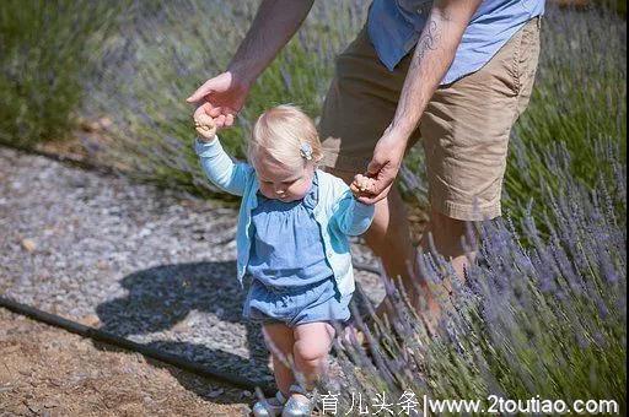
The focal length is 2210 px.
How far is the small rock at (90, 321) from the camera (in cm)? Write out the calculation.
Opposite edges: (80, 318), (100, 321)
Actual size: about 7.5 cm
Apparent size = sqrt((100 - 80)^2 + (321 - 318)^2) = 20 px
Distance = focal length * actual size / apparent size = 2210 * 7.5 / 20 = 828.8 cm
